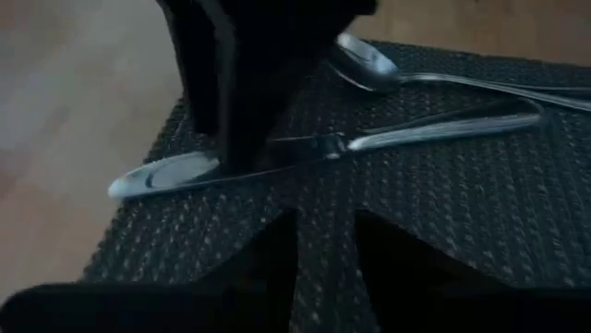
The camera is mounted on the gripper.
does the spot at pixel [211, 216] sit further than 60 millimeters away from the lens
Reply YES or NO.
YES
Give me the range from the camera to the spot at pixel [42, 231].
approx. 127 millimeters
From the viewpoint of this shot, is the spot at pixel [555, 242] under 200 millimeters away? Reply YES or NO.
YES
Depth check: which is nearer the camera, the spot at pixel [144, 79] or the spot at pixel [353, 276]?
the spot at pixel [353, 276]
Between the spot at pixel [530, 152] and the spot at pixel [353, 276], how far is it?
approx. 118 millimeters
